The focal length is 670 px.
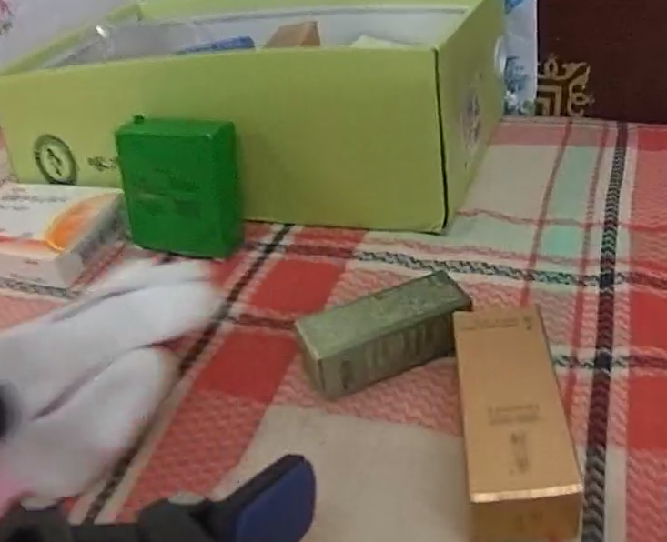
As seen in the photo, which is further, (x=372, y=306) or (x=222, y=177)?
(x=222, y=177)

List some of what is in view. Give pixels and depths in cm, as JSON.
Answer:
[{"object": "olive box", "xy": [380, 332], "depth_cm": 23.0}, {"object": "gold box", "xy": [510, 415], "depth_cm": 18.4}]

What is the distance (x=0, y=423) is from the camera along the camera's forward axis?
0.167 m

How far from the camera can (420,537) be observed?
180mm

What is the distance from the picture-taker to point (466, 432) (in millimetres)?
182

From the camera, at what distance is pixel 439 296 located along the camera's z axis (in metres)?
0.239

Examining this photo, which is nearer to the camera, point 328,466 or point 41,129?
point 328,466

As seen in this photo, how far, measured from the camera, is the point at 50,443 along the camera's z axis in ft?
0.651

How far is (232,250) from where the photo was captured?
1.041ft

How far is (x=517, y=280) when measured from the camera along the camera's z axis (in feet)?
0.895

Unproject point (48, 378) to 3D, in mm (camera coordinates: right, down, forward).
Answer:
(-95, 33, 207)

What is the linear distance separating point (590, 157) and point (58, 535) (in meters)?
0.332

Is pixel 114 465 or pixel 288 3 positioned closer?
pixel 114 465

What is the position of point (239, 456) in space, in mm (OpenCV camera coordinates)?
(-32, 60, 215)

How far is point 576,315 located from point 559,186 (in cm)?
10.0

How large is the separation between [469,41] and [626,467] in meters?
0.208

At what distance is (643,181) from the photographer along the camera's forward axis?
0.319 m

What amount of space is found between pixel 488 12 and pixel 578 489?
10.50 inches
